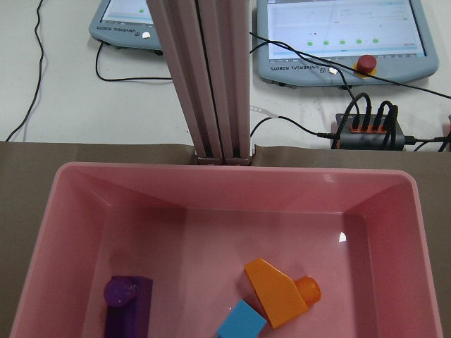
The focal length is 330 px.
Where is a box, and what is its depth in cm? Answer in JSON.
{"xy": [182, 227], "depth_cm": 37.6}
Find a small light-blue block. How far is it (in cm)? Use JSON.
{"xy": [243, 323], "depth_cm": 30.2}
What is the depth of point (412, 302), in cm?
26.5
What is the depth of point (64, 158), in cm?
43.1
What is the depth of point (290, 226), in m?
0.37
